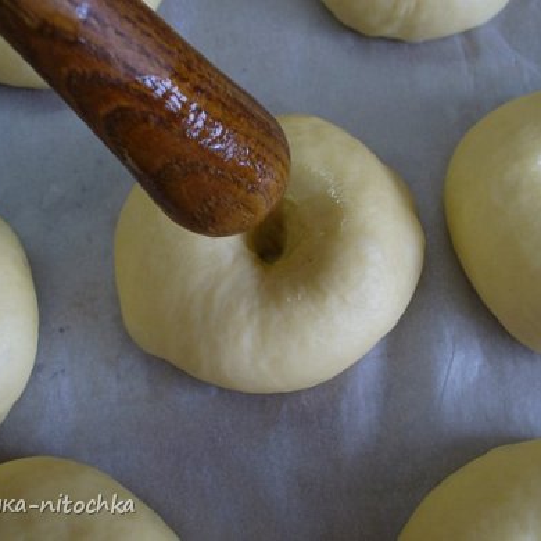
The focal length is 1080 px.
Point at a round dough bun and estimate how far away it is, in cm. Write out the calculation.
Pixel: (276, 273)
Endpoints: (129, 332), (415, 215)
Size in the image = sqrt((415 - 129)^2 + (332 - 215)^2) = 309 px
Physical size: about 8.2 cm
Depth = focal length * physical size / size in the image = 1080 * 8.2 / 309 = 28.7 cm
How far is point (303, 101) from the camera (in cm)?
33.5
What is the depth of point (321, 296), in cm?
28.3
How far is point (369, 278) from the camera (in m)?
0.286
